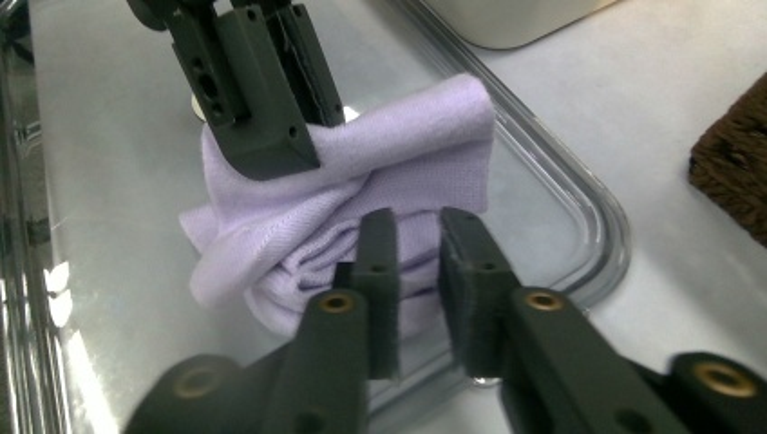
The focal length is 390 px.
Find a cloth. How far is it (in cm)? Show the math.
Location: (404, 158)
Endpoints: (210, 201), (485, 206)
Span in the image = √((485 - 210)² + (206 - 201)²) = 275 px
Real span ≈ 6.8 cm
Distance = focal length × real span / span in the image = 390 × 6.8 / 275 = 9.6 cm
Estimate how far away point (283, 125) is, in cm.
8.2
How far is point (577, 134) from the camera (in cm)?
15.7
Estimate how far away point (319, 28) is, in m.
0.197
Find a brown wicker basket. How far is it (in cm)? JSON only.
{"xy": [728, 161], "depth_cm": 13.0}
